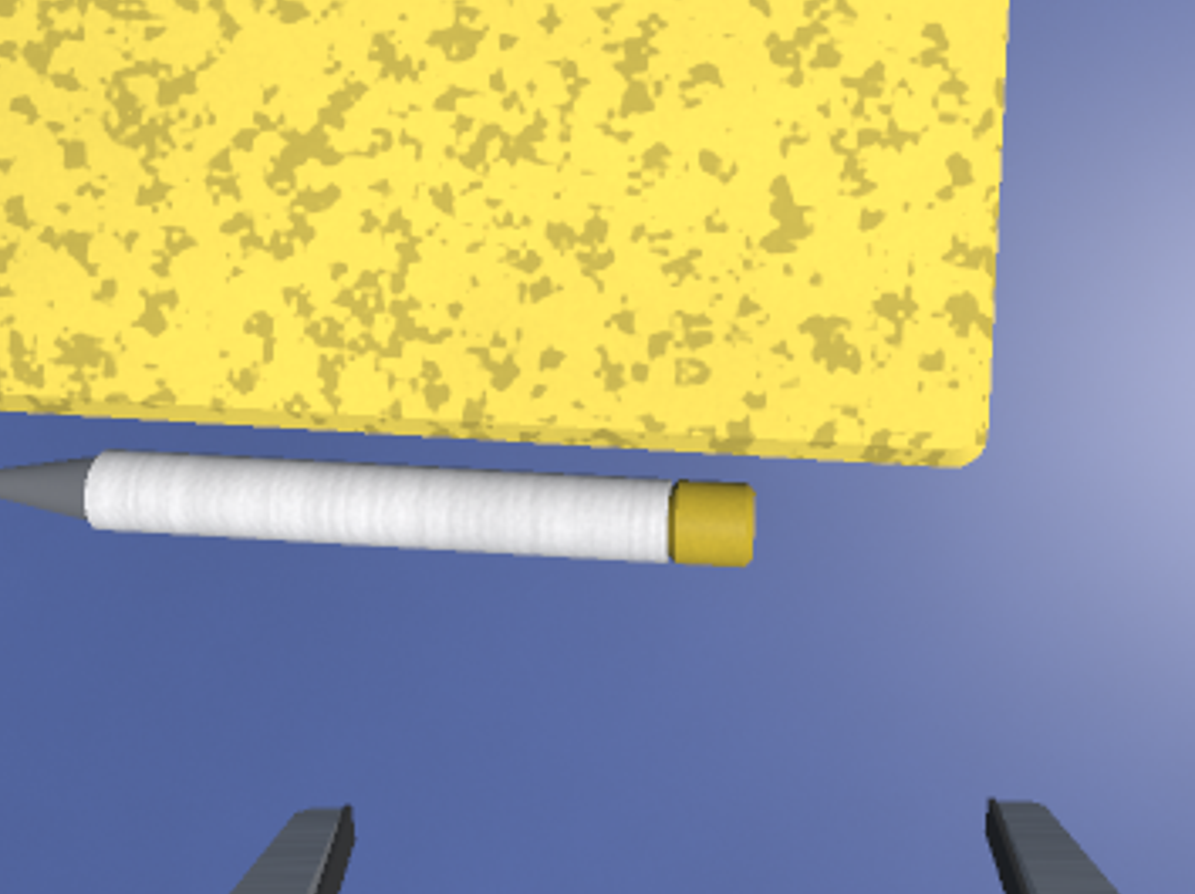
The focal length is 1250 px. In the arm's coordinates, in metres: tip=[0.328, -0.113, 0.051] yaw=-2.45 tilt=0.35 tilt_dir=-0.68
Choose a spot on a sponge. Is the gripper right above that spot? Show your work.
Sponge: pixel (484, 92)
Where the gripper would land: (689, 702)
Error right in the picture ≈ -0.017 m
Error up in the picture ≈ 0.072 m
Picture right, in the arm's axes = (cos(yaw), sin(yaw)) = (cos(-2.45), sin(-2.45)) = (-0.770, -0.638)
Picture up, in the arm's axes = (-sin(yaw), cos(yaw)) = (0.638, -0.770)
Move = error right × picture right + error up × picture up = -0.017 × (-0.770, -0.638) + 0.072 × (0.638, -0.770) = (0.059, -0.045) m
Goal = tip + move = (0.328, -0.113) + (0.059, -0.045) = (0.387, -0.158) m
Length of the move = √(0.059² + (-0.045)²) = 0.074 m
Lined up (within 0.02 m)? 0.074 ≥ 0.02, so no
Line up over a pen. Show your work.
Pen: pixel (389, 504)
Where the gripper would land: (689, 702)
Error right in the picture ≈ -0.035 m
Error up in the picture ≈ 0.027 m
Picture right, in the arm's axes = (cos(yaw), sin(yaw)) = (cos(-2.45), sin(-2.45)) = (-0.770, -0.638)
Picture up, in the arm's axes = (-sin(yaw), cos(yaw)) = (0.638, -0.770)
Move = error right × picture right + error up × picture up = -0.035 × (-0.770, -0.638) + 0.027 × (0.638, -0.770) = (0.044, 0.002) m
Goal = tip + move = (0.328, -0.113) + (0.044, 0.002) = (0.372, -0.111) m
Length of the move = √(0.044² + 0.002²) = 0.044 m
Lined up before the move (within 0.02 m)? 0.044 ≥ 0.02, so no
